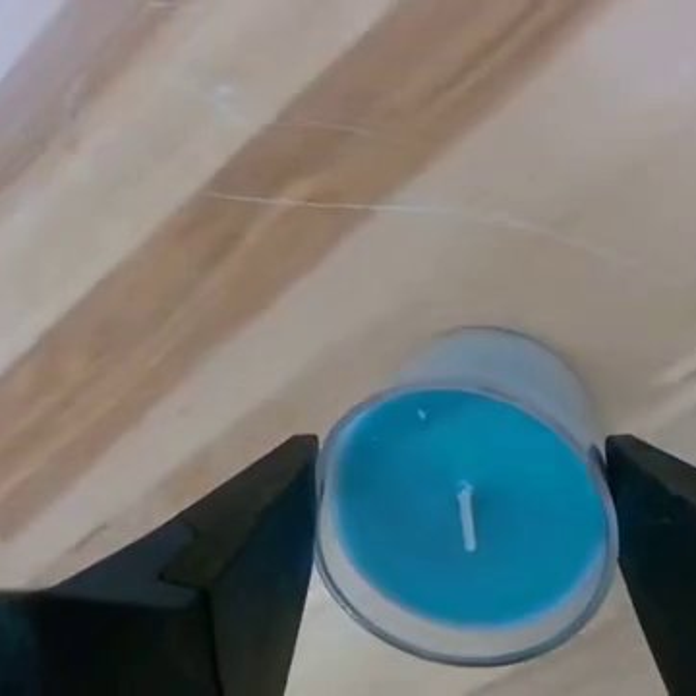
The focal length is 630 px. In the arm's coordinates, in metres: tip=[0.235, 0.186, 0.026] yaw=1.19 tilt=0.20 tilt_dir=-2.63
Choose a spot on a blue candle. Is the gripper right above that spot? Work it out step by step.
Blue candle: pixel (470, 509)
Where the gripper would land: (463, 462)
Error right in the image: about 0.001 m
Error up in the image: about -0.004 m
Image right, in the arm's axes = (cos(yaw), sin(yaw)) = (cos(1.19), sin(1.19)) = (0.372, 0.928)
Image up, in the arm's axes = (-sin(yaw), cos(yaw)) = (-0.928, 0.372)
Move = error right * image right + error up * image up = 0.001 * (0.372, 0.928) + (-0.004) * (-0.928, 0.372) = (0.004, -0.001) m
New position = tip + move = (0.235, 0.186) + (0.004, -0.001) = (0.239, 0.185) m
Distance to move = sqrt(0.004^2 + (-0.001)^2) = 0.004 m
Lined up (within 0.02 m)? 0.004 < 0.02, so yes
